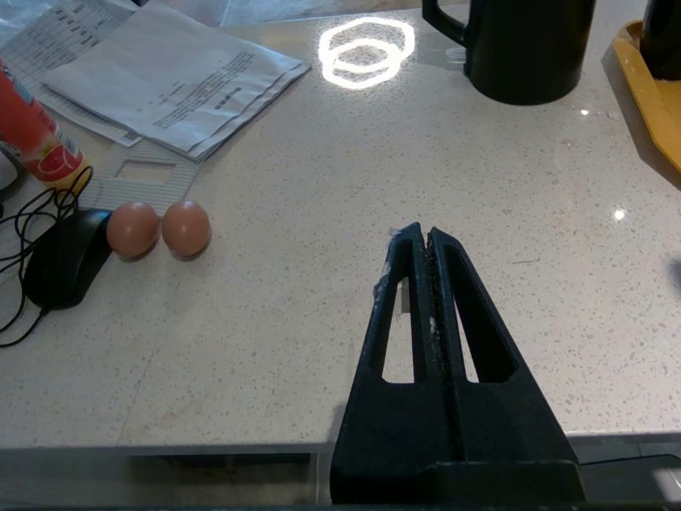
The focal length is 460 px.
How far away does pixel column 526, row 304 sit from the point where this was shot?
approximately 0.387 metres
Length of the straight line joining pixel column 526, row 304 and pixel column 421, row 177?
approximately 0.179 metres
Kindly provide the distance between pixel column 222, row 20 and pixel column 633, row 277.
approximately 0.710 metres
Determine whether pixel column 633, row 277 or pixel column 421, row 177 is closer to the camera.
pixel column 633, row 277
Is pixel column 233, row 100 located more distant from the camera compared to pixel column 550, row 385?
yes
I need to know which is nearer the camera, pixel column 411, row 83 or pixel column 222, row 20.
pixel column 411, row 83
What is the true 3D distance from pixel column 411, row 83 to pixel column 233, row 100?
approximately 0.229 metres
